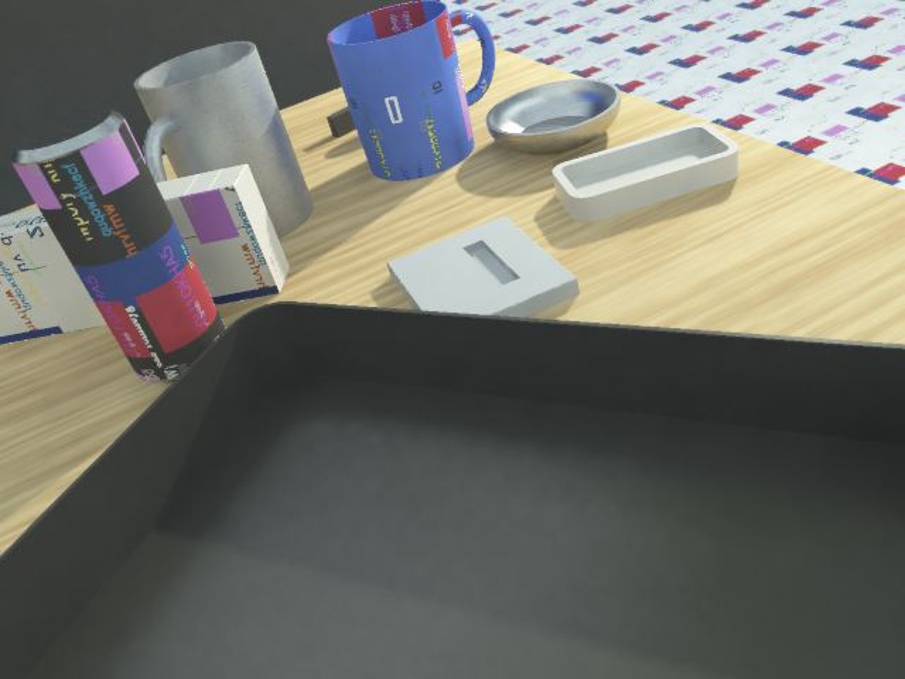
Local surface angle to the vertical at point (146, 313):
0 degrees
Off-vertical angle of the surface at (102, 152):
0 degrees
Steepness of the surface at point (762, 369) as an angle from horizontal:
90 degrees
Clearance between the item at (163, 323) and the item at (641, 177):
20.7 centimetres
